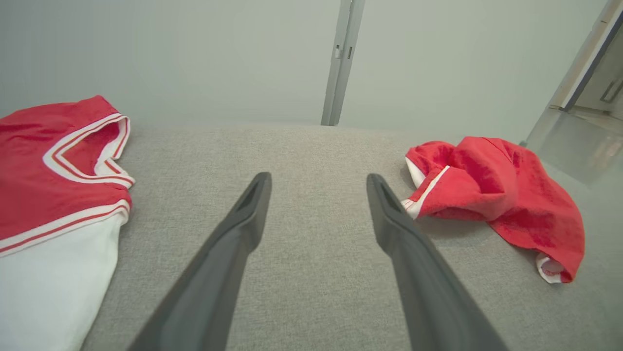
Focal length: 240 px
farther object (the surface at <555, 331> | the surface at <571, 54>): surface at <571, 54>
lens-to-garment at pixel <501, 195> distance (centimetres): 24.1
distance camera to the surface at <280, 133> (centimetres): 44.0
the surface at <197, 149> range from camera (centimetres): 34.7
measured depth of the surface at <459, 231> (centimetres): 28.0
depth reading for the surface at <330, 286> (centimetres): 20.5
